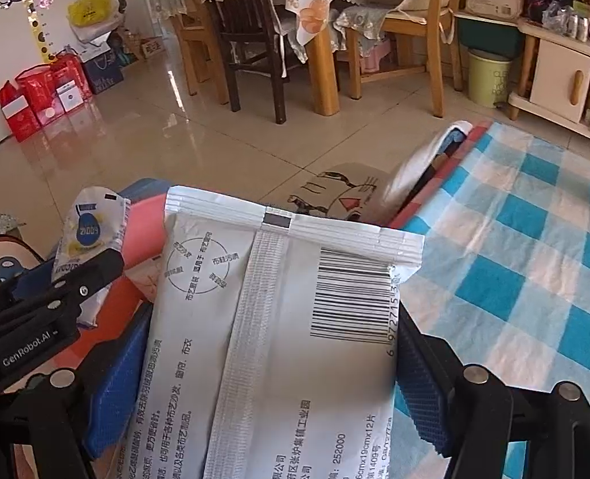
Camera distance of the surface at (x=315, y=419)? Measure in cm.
9.0 cm
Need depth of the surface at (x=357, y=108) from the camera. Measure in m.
1.505 m
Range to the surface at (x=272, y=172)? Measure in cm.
124.9 cm
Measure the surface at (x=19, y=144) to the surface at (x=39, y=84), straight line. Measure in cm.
50.7 cm
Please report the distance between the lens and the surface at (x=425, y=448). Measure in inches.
8.0 in
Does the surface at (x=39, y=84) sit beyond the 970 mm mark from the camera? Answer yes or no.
yes
